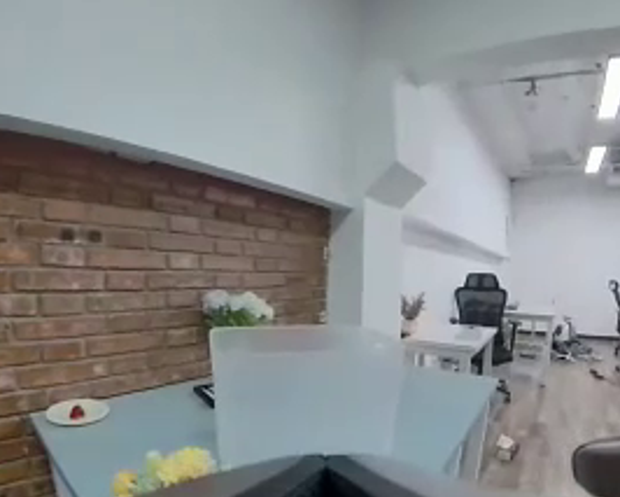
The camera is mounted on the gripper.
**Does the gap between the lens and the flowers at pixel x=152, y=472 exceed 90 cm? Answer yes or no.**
No.

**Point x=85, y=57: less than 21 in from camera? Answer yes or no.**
No.

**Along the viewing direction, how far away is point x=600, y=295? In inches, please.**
172.0 in, roughly.

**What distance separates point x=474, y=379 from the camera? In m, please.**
I'd estimate 1.131 m.

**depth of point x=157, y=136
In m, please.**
Roughly 0.850 m from the viewpoint.

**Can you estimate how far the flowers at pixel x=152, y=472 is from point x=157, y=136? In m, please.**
Just about 0.766 m.

